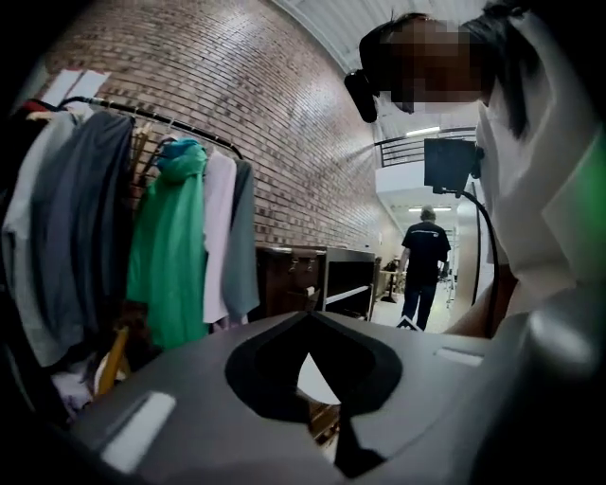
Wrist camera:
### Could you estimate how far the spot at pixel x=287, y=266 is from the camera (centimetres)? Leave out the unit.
56

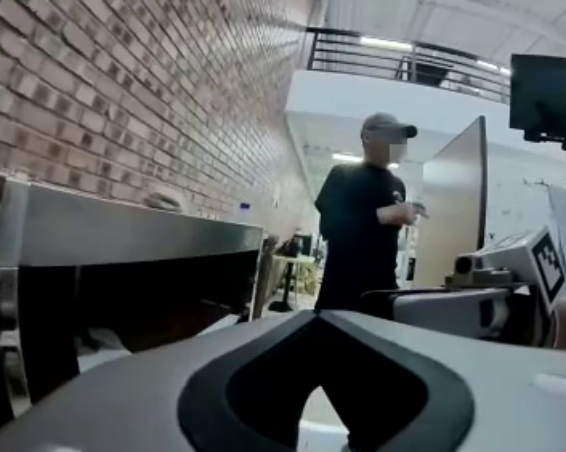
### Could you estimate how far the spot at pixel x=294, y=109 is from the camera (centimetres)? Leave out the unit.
255

